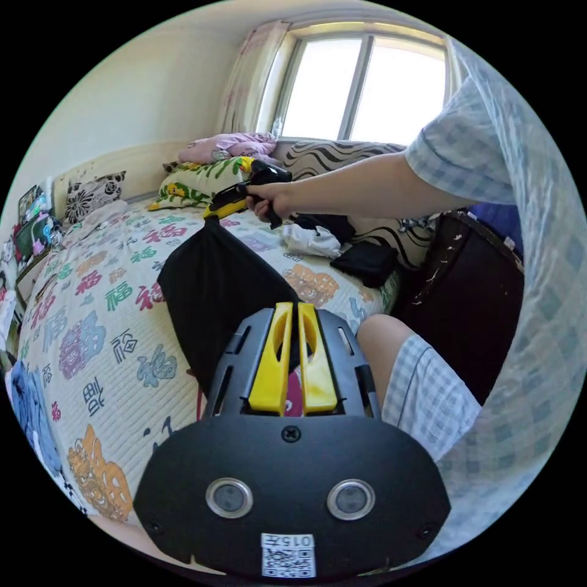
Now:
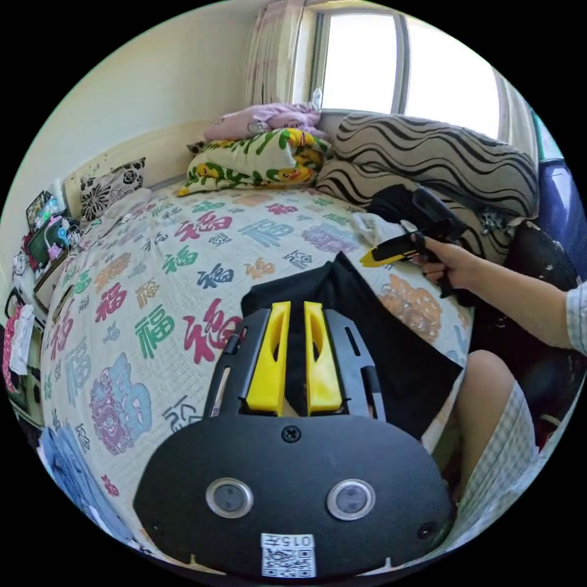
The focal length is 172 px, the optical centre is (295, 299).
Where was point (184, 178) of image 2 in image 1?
[156, 194]
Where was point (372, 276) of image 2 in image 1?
[278, 265]
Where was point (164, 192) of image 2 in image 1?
[138, 205]
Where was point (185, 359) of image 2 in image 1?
[134, 309]
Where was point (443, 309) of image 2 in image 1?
[341, 286]
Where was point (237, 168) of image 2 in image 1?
[200, 189]
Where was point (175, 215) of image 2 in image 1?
[144, 225]
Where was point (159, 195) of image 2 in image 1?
[133, 208]
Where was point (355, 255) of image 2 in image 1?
[271, 253]
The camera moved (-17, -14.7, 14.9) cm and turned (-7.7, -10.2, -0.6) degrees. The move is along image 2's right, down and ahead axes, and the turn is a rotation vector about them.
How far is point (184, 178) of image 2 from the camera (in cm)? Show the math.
Same point in image 1: (156, 194)
Lens distortion: too large to triangulate
Estimated depth ≈ 135.6 cm
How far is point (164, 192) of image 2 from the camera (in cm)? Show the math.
Same point in image 1: (138, 205)
Lens distortion: too large to triangulate
Estimated depth ≈ 111.5 cm
